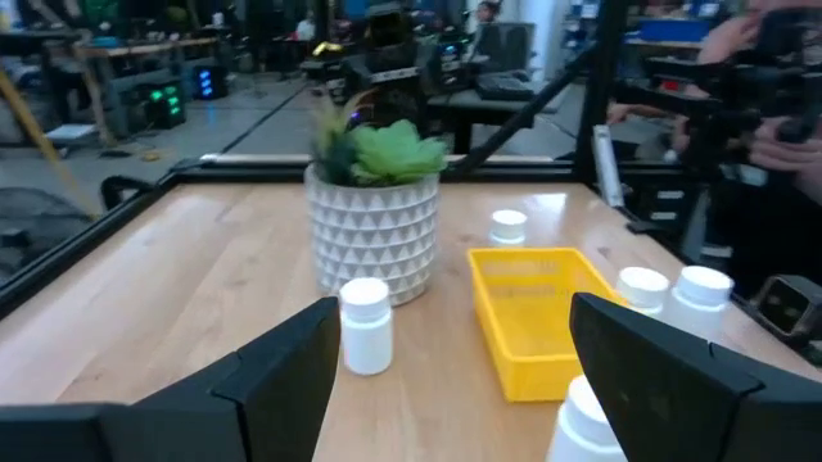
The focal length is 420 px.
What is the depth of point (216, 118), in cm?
438.6
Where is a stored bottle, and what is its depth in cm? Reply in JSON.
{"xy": [644, 284], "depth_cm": 33.4}
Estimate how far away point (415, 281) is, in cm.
42.0
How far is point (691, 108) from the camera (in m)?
0.77
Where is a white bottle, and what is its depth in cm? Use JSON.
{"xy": [364, 294], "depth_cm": 31.7}
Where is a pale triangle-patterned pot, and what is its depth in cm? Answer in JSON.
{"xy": [373, 222], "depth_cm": 37.1}
